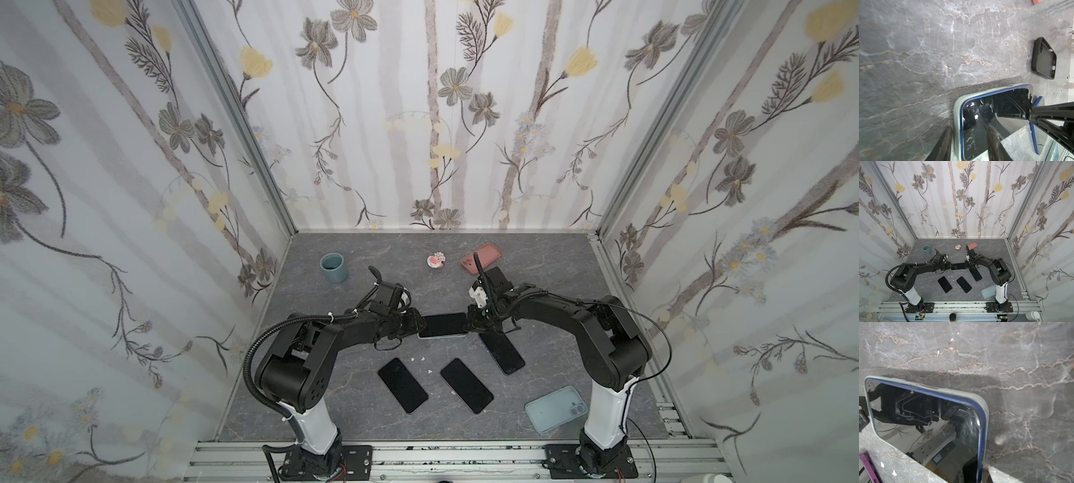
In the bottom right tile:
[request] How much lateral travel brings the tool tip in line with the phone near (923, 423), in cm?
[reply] Left: 4 centimetres.
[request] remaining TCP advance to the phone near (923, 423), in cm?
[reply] 3 centimetres.
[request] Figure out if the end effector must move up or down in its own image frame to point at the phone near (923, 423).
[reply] Up.
